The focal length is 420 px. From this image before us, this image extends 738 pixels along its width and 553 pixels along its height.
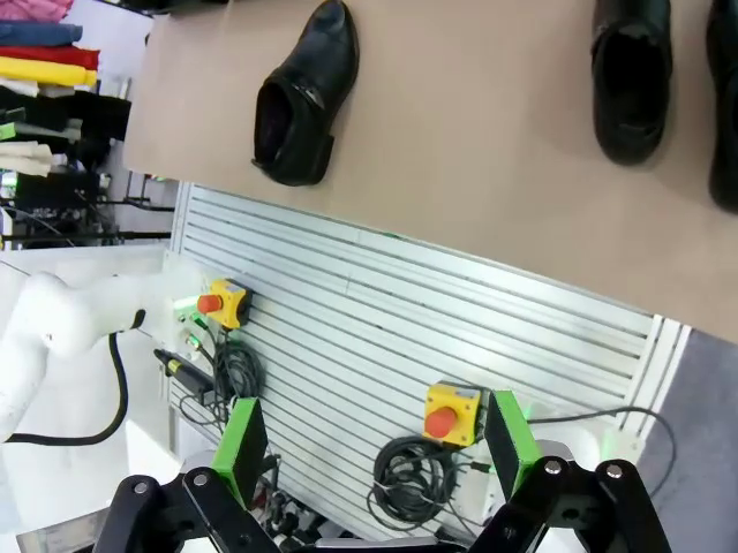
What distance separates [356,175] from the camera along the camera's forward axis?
20.79 inches

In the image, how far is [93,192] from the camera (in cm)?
252.3

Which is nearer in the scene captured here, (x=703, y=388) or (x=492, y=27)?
(x=492, y=27)

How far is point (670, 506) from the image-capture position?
1065 mm

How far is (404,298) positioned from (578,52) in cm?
43.9

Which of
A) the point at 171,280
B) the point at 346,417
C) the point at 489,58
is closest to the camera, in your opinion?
the point at 489,58

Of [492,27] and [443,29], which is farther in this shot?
[443,29]

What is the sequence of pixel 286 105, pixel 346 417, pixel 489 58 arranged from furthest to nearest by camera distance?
pixel 346 417, pixel 286 105, pixel 489 58

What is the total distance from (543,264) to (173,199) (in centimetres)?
216.1

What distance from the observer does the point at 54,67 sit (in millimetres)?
1189

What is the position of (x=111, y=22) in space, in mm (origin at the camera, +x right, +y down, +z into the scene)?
(-2117, -2141, 2463)

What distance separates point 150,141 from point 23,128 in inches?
43.18

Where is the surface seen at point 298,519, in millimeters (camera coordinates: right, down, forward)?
(-159, 514, 813)

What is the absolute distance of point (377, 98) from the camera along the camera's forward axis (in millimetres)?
503

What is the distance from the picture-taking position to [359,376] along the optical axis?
0.718m

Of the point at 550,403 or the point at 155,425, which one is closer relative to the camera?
the point at 550,403

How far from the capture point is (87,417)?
1.691 meters

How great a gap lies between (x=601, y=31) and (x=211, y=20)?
0.682 metres

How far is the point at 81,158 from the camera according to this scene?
2.531 meters

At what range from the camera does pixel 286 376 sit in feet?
2.635

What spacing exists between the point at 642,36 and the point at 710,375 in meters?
1.240

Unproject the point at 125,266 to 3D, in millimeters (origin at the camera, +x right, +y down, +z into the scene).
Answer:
(-1223, -89, 1844)

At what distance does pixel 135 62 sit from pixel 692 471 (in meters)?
3.683
